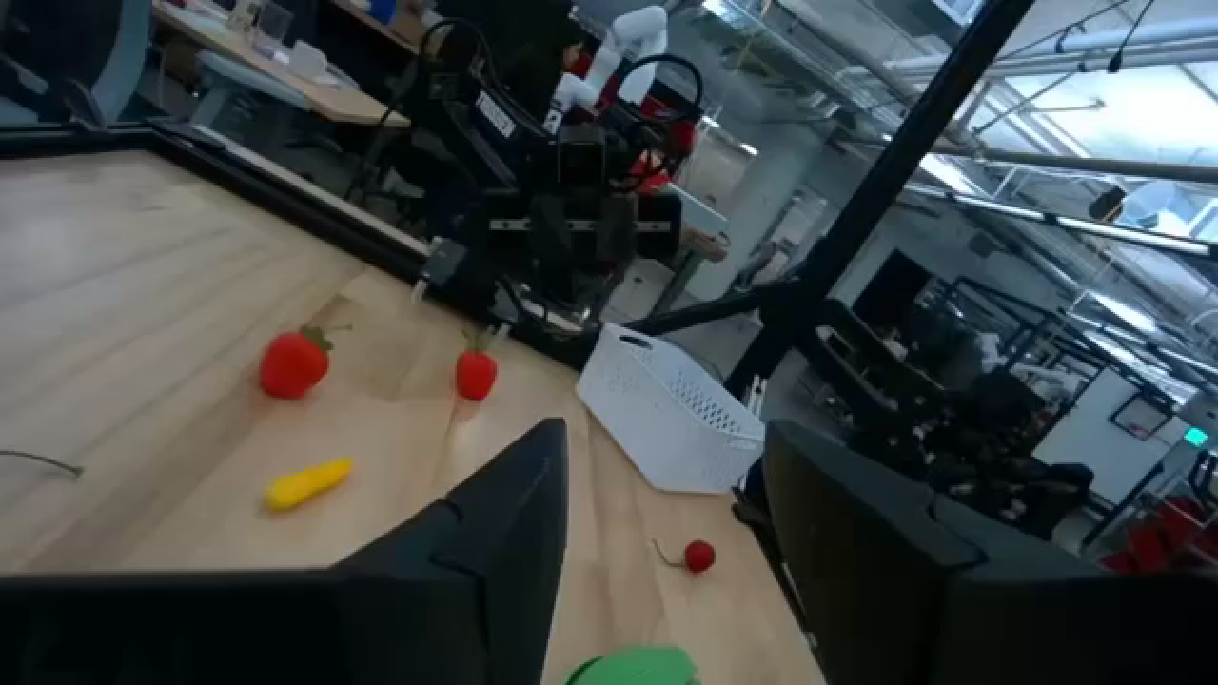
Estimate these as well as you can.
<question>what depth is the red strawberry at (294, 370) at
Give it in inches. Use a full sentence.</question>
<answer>The camera is separated from the red strawberry at (294, 370) by 16.1 inches.</answer>
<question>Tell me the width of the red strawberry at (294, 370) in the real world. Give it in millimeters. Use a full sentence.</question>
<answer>The real-world width of the red strawberry at (294, 370) is close to 54 millimeters.</answer>
